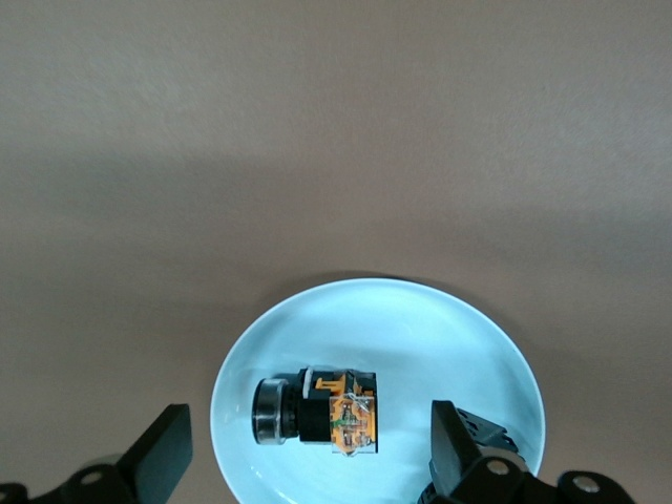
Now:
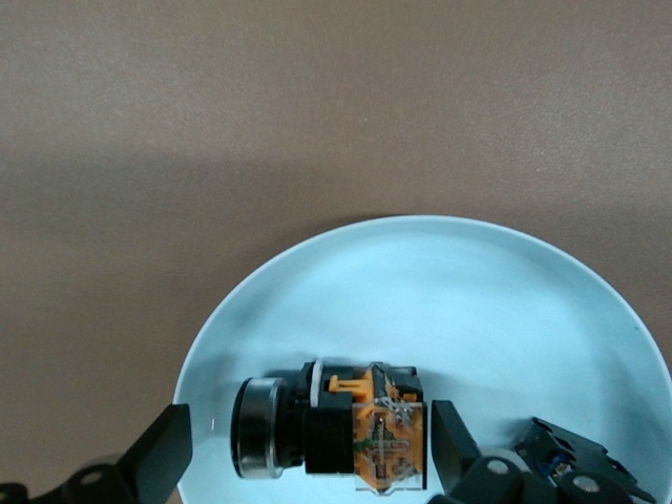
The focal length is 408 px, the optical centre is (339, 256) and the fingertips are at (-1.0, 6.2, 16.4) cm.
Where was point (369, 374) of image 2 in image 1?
[343, 377]
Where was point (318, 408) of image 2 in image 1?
[308, 399]
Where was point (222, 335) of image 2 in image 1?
[245, 350]
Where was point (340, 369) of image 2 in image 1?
[325, 373]
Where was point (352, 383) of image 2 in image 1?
[331, 383]
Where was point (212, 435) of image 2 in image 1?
[237, 417]
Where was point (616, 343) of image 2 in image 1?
[508, 361]
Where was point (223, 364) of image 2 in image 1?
[245, 369]
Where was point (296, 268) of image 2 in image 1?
[295, 307]
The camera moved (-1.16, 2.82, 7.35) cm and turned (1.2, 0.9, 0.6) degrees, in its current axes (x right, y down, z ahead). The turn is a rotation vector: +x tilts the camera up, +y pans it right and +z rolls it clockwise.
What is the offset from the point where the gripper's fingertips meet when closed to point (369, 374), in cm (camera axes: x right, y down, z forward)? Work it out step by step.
Same point in image 1: (343, 377)
Lens distortion: small
With the camera's turn undone = (343, 377) rotated by (-1.2, -0.9, -0.6) degrees = (338, 386)
Disparity in x = 338 - 369 = -31 px
Pixels from centre = 338 - 339 = -1 px
Depth = (focal length × move right - pixels from centre × move ahead) / disparity = (408 × (-1.16) - (-1) × 7.35) / (-31) = (-473.28 - (-7.35)) / (-31) = -465.93 / (-31) = 15.0 cm
Right of the camera = (x - centre x) × depth / focal length = (369 - 339) × 15.0 / 408 = 1.1 cm
Down from the camera = (y - centre y) × depth / focal length = (374 - 256) × 15.0 / 408 = 4.3 cm
Offset = (right, down, depth) - fingertips = (1.1, 4.3, 15.0) - (-1.0, 6.2, 16.4) = (2.1, -1.9, -1.4) cm
Between the fingers? no
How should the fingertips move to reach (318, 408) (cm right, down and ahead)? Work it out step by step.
Same point in image 1: (308, 399)
Lens distortion: small
With the camera's turn undone = (308, 399) rotated by (-1.2, -0.9, -0.6) degrees = (303, 409)
Disparity in x = 303 - 318 = -15 px
Pixels from centre = 303 - 339 = -36 px
Depth = (focal length × move right - pixels from centre × move ahead) / disparity = (408 × (-1.16) - (-36) × 7.35) / (-15) = (-473.28 - (-264.6)) / (-15) = -208.68 / (-15) = 13.9 cm
Right of the camera = (x - centre x) × depth / focal length = (318 - 339) × 13.9 / 408 = -0.7 cm
Down from the camera = (y - centre y) × depth / focal length = (408 - 256) × 13.9 / 408 = 5.2 cm
Offset = (right, down, depth) - fingertips = (-0.7, 5.2, 13.9) - (-1.0, 6.2, 16.4) = (0.3, -1.0, -2.5) cm
Between the fingers? maybe
